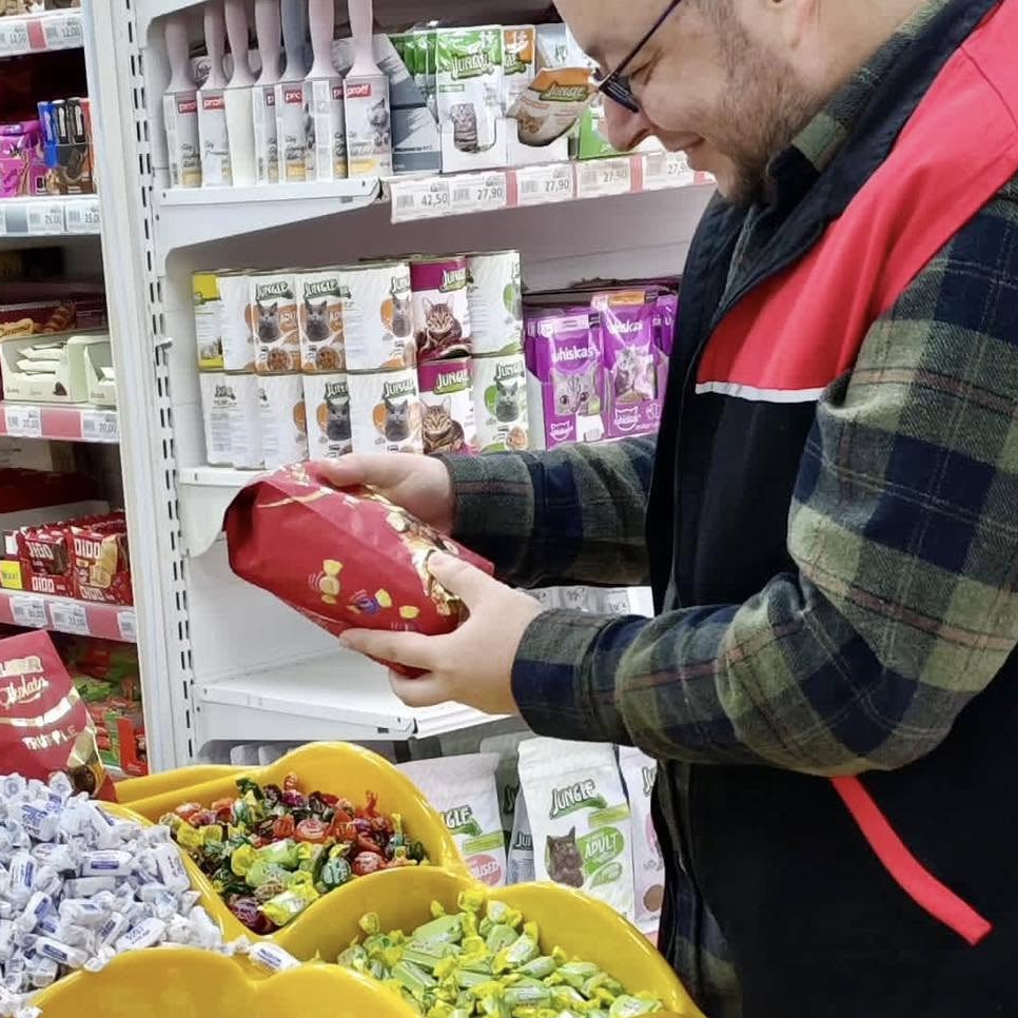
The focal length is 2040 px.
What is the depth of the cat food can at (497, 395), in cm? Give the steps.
Edges: (497, 355), (504, 450)
True size ≈ 14.3 cm
Apparent size = √((504 - 497)² + (450 - 355)²) = 95 px
Depth = focal length × true size / apparent size = 2040 × 14.3 / 95 = 307.1 cm
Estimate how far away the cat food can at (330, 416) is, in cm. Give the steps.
Edges: (324, 373), (331, 457)
True size ≈ 12.4 cm
Apparent size = √((331 - 324)² + (457 - 373)²) = 84 px
Depth = focal length × true size / apparent size = 2040 × 12.4 / 84 = 301.1 cm
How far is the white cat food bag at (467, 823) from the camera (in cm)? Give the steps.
Edges: (483, 753), (484, 884)
True size ≈ 20.8 cm
Apparent size = √((484 - 483)² + (884 - 753)²) = 131 px
Depth = focal length × true size / apparent size = 2040 × 20.8 / 131 = 323.9 cm
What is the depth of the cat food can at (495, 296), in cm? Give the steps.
Edges: (493, 252), (498, 354)
True size ≈ 15.2 cm
Apparent size = √((498 - 493)² + (354 - 252)²) = 102 px
Depth = focal length × true size / apparent size = 2040 × 15.2 / 102 = 304.0 cm
